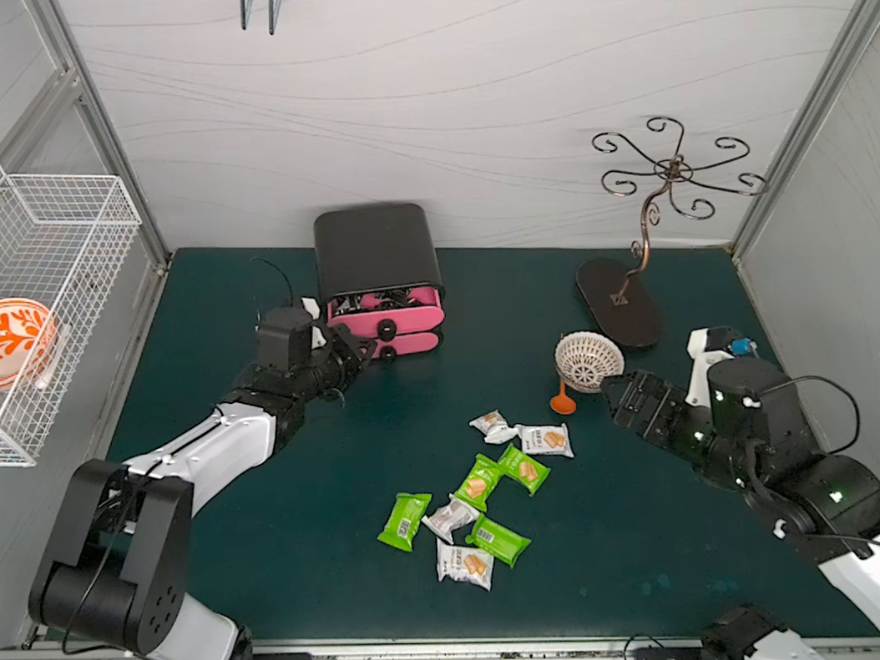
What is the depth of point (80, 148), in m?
1.008
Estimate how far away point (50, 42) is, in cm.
90.9
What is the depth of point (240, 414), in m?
0.638
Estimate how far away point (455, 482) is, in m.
0.916
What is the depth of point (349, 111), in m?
1.046
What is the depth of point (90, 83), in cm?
97.6
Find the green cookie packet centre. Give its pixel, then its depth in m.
(477, 488), 0.907 m
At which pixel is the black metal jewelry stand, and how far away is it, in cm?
(631, 321), 111.0 cm
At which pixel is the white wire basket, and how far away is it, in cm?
(11, 282), 76.3 cm
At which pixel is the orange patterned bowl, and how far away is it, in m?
(24, 331), 0.688 m
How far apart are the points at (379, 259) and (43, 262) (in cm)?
47.2
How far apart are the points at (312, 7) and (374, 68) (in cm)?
13.2
